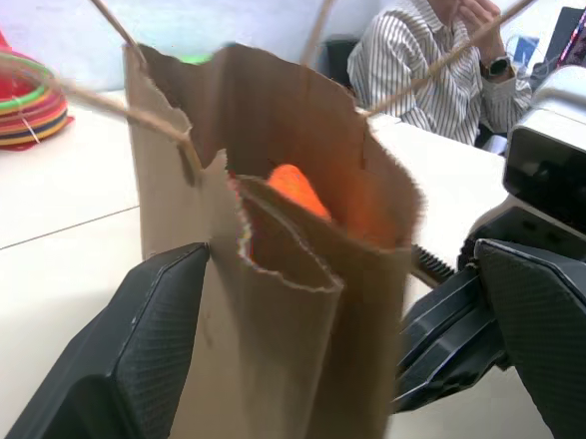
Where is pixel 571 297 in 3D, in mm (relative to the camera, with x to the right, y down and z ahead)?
(48, 14, 66)

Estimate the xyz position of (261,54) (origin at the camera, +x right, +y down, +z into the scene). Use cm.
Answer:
(-1.3, -6.4, 15.4)

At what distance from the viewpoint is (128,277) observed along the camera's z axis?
7.4 centimetres

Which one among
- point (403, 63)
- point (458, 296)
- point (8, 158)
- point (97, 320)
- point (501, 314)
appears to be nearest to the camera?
point (97, 320)

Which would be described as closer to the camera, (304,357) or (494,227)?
(304,357)

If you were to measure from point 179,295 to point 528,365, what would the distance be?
0.233 feet

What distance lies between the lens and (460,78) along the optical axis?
938 mm

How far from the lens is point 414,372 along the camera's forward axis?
0.361 feet

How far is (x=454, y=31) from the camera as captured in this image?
0.902m

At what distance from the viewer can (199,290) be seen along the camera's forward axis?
0.286 feet

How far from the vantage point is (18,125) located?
1.533 ft

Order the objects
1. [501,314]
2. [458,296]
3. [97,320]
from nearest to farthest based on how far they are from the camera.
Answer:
[97,320], [501,314], [458,296]

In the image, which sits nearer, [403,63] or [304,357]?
[304,357]

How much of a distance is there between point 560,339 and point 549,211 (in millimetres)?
93

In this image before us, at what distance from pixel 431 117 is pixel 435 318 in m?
0.908

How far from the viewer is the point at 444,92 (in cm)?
92.5

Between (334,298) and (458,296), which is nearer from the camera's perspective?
(334,298)

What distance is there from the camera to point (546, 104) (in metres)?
0.131

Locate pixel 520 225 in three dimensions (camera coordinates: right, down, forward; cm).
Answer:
(8.9, 0.3, 15.2)

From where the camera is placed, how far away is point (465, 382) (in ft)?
0.380

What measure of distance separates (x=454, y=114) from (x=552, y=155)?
2.951 ft

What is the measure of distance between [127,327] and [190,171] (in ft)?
0.183

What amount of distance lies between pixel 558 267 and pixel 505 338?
0.023 m
